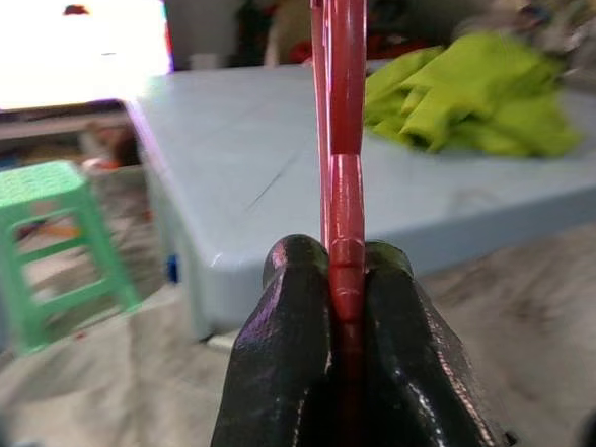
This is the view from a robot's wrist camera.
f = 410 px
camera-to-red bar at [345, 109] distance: 8 cm
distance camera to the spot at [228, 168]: 36 cm
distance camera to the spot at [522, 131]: 38 cm
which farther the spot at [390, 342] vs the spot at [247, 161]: the spot at [247, 161]
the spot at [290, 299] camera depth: 7 cm
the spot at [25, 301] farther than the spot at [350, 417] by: 101 cm
